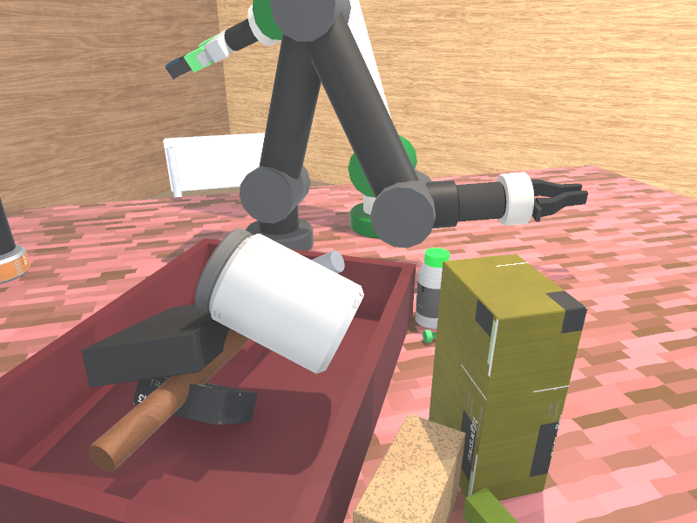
How far is it from the surface at (274, 7) over to the box near (206, 402)?
[A] 334 millimetres
[B] 217 millimetres
[C] 513 millimetres
[D] 788 millimetres
C
What's the camera's distance to the surface at (592, 460)?
[A] 1156 millimetres
[B] 420 millimetres
[C] 697 millimetres
B
Depth estimate for the box near (206, 402), please.
[A] 402 millimetres
[B] 199 millimetres
A
Determine whether the surface at (47, 492) or the bottle near (429, 287) is closer to the camera.
[A] the surface at (47, 492)
[B] the bottle near (429, 287)
A
Tell me how far into the scene the surface at (203, 490) sits, measured from the camera.
[A] 390 millimetres
[B] 190 millimetres
A
What's the camera depth reading for the surface at (361, 328)?
[A] 286 millimetres
[B] 604 millimetres
B
In the actual world, the surface at (592, 460) is how far from the bottle near (429, 287)?
[A] 143 millimetres
[B] 422 millimetres
[C] 724 millimetres
[D] 246 millimetres
D
ok so the surface at (274, 7) and the surface at (570, 343), which one is further away from the camera in this shot
[A] the surface at (274, 7)
[B] the surface at (570, 343)
A
